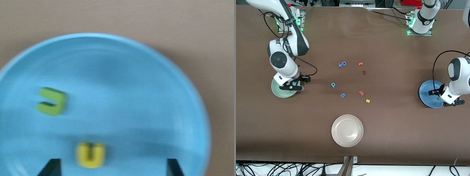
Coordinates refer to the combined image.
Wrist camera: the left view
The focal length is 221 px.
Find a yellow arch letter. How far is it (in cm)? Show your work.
Pixel: (91, 155)
Opposite edges: (77, 155), (105, 155)
Apparent span = 105 - 77 = 28 px
True span ≈ 2.7 cm
Distance from the camera = focal length × true span / apparent span = 221 × 2.7 / 28 = 21.3 cm
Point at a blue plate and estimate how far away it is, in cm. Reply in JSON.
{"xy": [132, 92], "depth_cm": 20.1}
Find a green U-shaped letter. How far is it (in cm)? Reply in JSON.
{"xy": [61, 102], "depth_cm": 20.1}
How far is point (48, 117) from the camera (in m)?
0.21
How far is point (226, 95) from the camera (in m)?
0.20
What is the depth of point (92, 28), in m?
0.19
